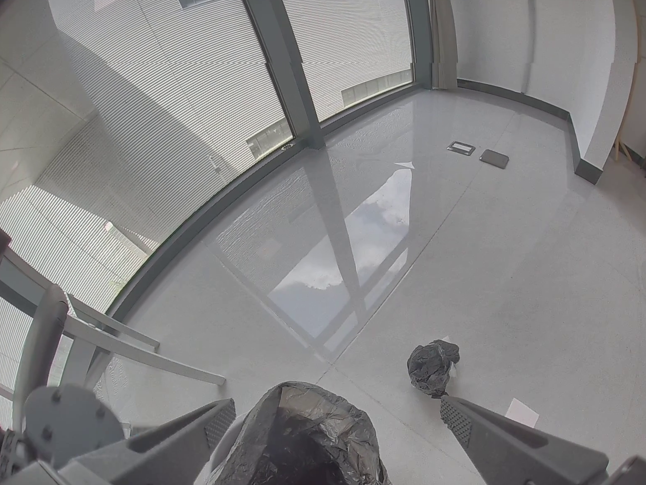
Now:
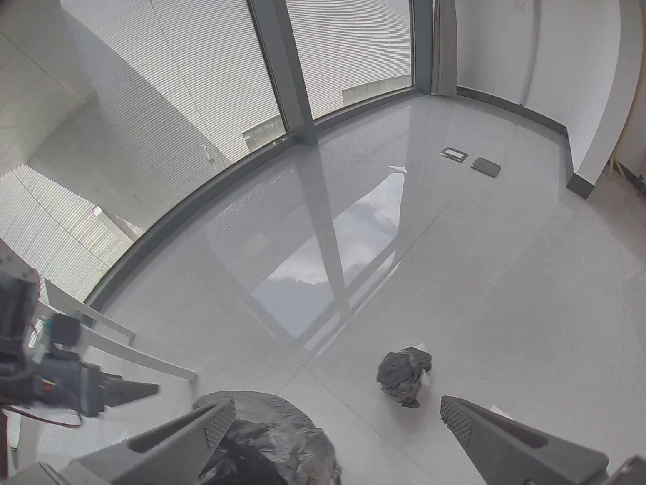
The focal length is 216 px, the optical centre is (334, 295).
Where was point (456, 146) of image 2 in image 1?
[463, 140]
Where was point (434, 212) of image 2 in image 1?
[446, 206]
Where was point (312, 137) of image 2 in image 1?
[319, 140]
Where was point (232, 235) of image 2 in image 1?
[247, 241]
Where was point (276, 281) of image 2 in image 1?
[296, 284]
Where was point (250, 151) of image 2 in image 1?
[257, 158]
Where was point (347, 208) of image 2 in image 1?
[355, 209]
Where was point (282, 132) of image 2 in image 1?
[288, 136]
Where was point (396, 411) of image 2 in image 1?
[425, 403]
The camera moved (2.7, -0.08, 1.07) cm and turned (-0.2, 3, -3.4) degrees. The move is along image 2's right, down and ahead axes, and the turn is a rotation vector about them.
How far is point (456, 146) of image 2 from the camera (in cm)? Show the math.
Same point in image 1: (463, 140)
Lens distortion: too large to triangulate
Depth ≈ 88.5 cm
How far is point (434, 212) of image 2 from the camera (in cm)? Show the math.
Same point in image 1: (446, 206)
Lens distortion: too large to triangulate
Depth ≈ 67.0 cm
